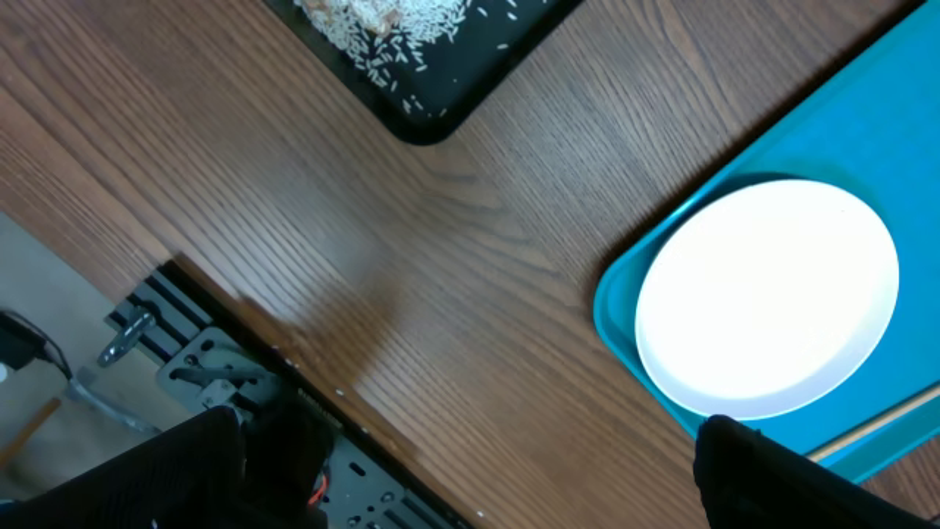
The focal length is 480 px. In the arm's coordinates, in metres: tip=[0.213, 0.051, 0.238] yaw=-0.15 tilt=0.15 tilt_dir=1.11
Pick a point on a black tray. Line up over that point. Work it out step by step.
Black tray: at (467, 65)
Going straight down, the gripper lands at: (455, 202)
Gap right in the picture ≈ 0.008 m
Gap up in the picture ≈ 0.089 m
Picture right, in the arm's axes = (cos(yaw), sin(yaw)) = (cos(-0.15), sin(-0.15)) = (0.989, -0.149)
Picture up, in the arm's axes = (-sin(yaw), cos(yaw)) = (0.149, 0.989)
Move = gap right · picture right + gap up · picture up = 0.008 · (0.989, -0.149) + 0.089 · (0.149, 0.989) = (0.021, 0.087) m
Goal = tip + move = (0.213, 0.051) + (0.021, 0.087) = (0.234, 0.138) m
Length of the move = √(0.021² + 0.087²) = 0.089 m
Lined up before the move (within 0.02 m)? 0.089 ≥ 0.02, so no
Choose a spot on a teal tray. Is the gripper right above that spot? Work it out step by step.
Teal tray: at (857, 140)
Going straight down, the gripper lands at: (455, 202)
Gap right in the picture ≈ 0.274 m
Gap up in the picture ≈ 0.045 m
Picture right, in the arm's axes = (cos(yaw), sin(yaw)) = (cos(-0.15), sin(-0.15)) = (0.989, -0.149)
Picture up, in the arm's axes = (-sin(yaw), cos(yaw)) = (0.149, 0.989)
Move = gap right · picture right + gap up · picture up = 0.274 · (0.989, -0.149) + 0.045 · (0.149, 0.989) = (0.278, 0.004) m
Goal = tip + move = (0.213, 0.051) + (0.278, 0.004) = (0.491, 0.055) m
Length of the move = √(0.278² + 0.004²) = 0.278 m
Lined up (within 0.02 m)? 0.278 ≥ 0.02, so no
